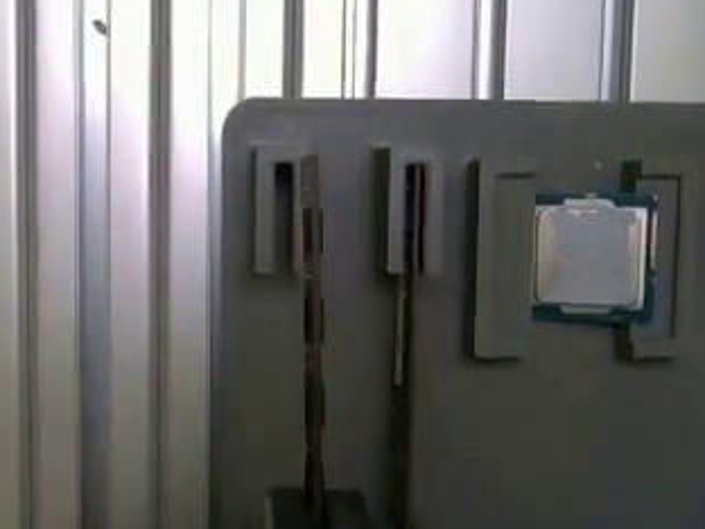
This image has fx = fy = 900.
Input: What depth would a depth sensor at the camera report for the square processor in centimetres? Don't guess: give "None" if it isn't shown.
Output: About 27 centimetres
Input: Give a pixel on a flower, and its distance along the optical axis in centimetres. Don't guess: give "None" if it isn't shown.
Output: None
